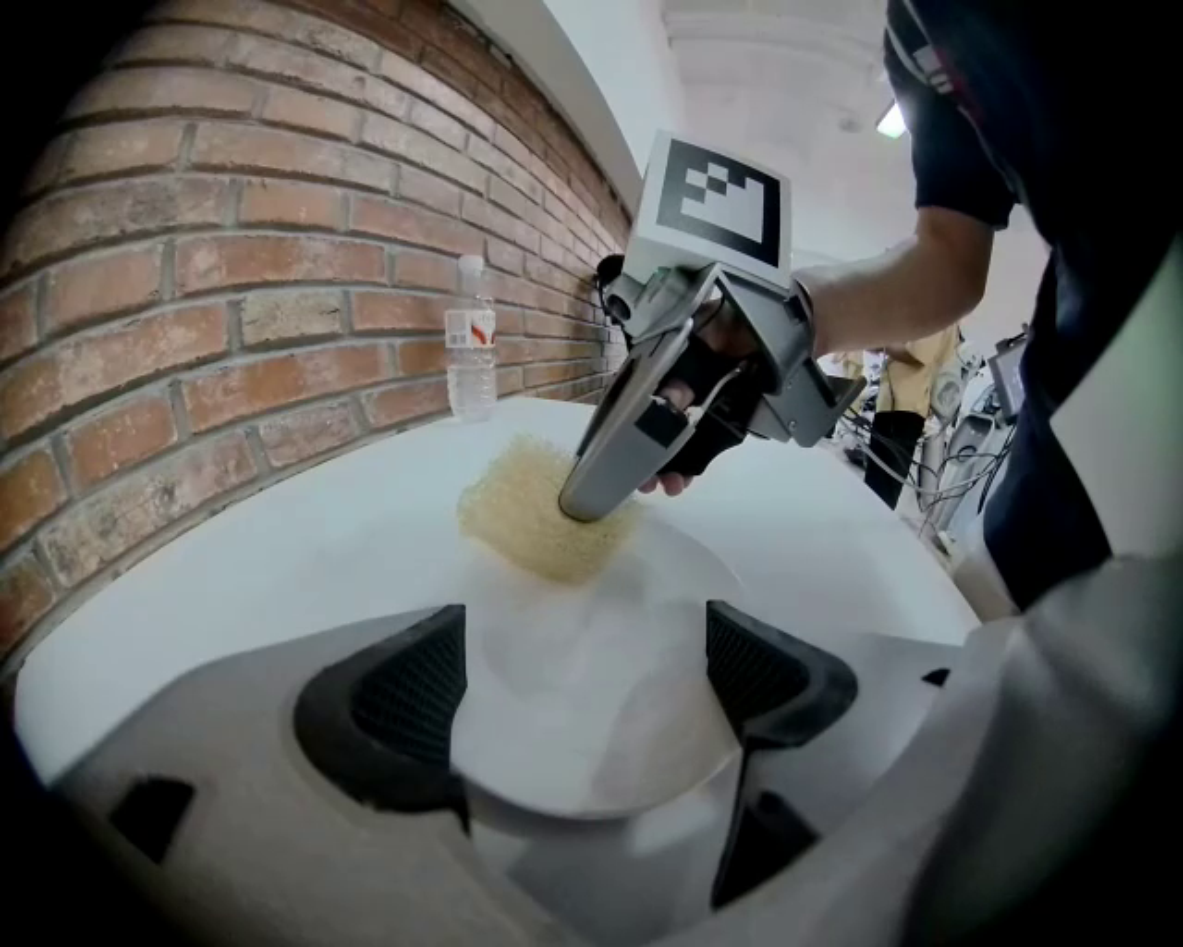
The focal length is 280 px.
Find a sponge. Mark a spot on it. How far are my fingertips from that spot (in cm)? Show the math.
Where the fingertips would meet: pixel (611, 603), depth ≈ 11.0 cm
Sponge: pixel (511, 511), depth ≈ 14.7 cm
Ahead = object depth − fingertip depth = 14.7 − 11.0 = 3.7 cm
Right of the fingertips ≈ -5.2 cm
Down from the fingertips ≈ -3.4 cm
Total distance = √(ahead² + right² + down²) = √(3.7² + (-5.2)² + (-3.4)²) = 7.2 cm
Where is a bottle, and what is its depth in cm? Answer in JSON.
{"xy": [470, 330], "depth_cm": 32.3}
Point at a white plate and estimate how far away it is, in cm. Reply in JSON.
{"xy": [588, 711], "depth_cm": 8.5}
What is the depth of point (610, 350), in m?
1.130
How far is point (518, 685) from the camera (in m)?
0.092
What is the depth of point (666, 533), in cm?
18.8
